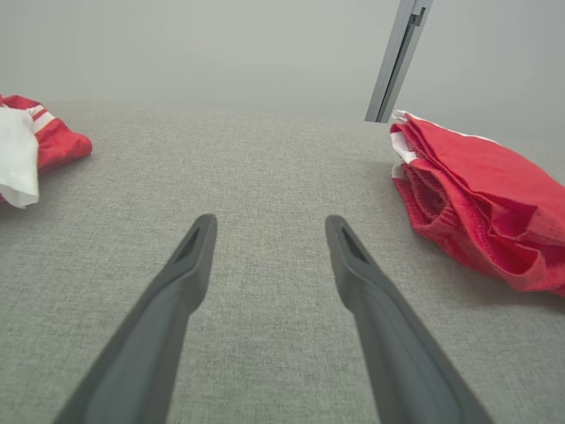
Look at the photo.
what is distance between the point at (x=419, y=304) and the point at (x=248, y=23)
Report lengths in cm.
About 62.9 centimetres apart.
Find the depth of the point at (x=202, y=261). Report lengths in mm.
Depth: 83 millimetres.
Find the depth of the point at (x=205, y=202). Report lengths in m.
That's 0.229 metres.
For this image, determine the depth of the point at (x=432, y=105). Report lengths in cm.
70.7 centimetres or so.
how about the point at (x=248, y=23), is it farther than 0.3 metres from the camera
yes
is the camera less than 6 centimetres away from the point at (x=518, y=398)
no
